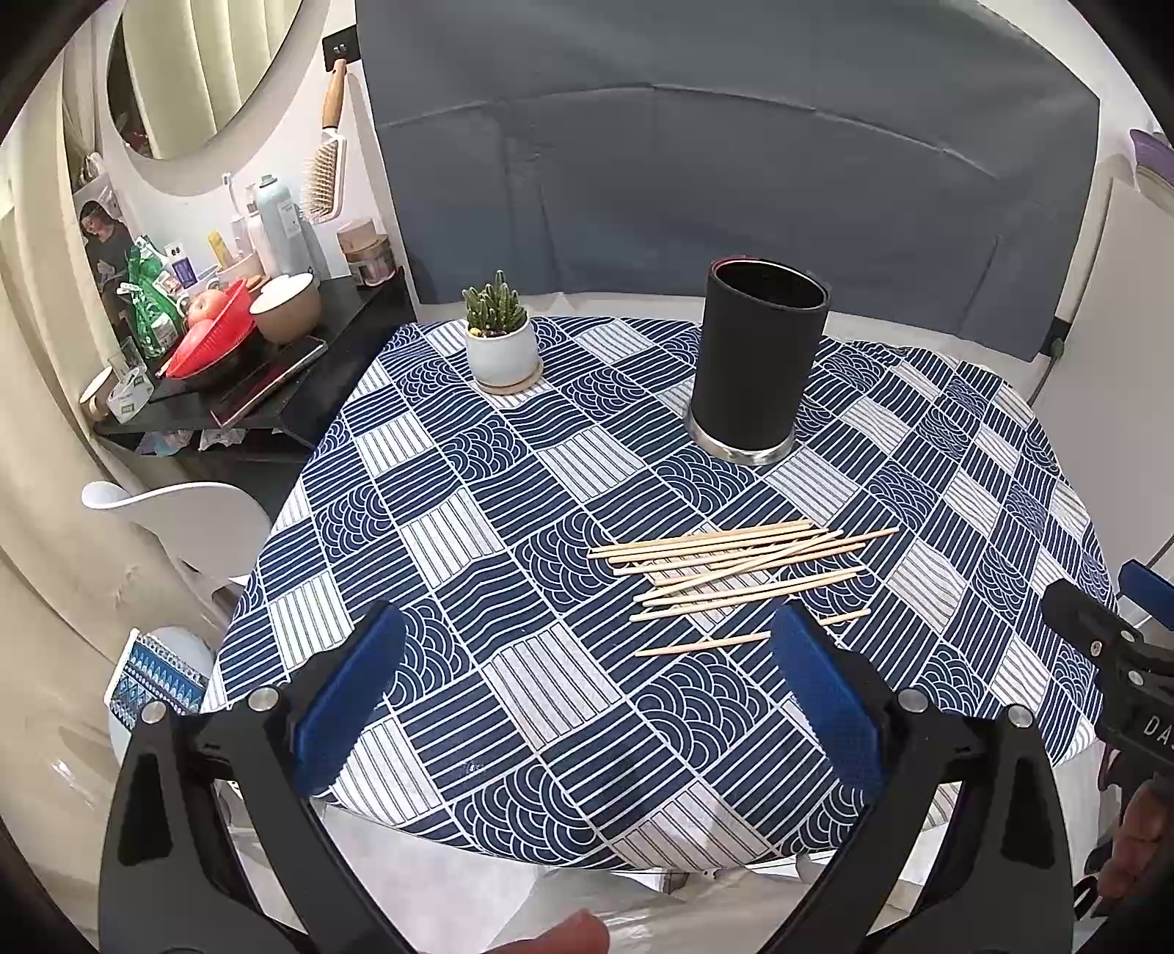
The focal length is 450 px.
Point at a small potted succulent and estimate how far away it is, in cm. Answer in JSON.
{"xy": [499, 343], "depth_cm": 44.0}
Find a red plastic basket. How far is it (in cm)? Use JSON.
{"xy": [234, 323], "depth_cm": 43.3}
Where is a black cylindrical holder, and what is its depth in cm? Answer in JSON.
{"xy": [764, 310], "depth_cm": 30.0}
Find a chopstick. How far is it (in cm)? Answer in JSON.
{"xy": [845, 617], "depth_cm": 29.8}
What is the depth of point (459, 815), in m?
0.22
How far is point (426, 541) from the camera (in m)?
0.36
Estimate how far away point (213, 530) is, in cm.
47.2
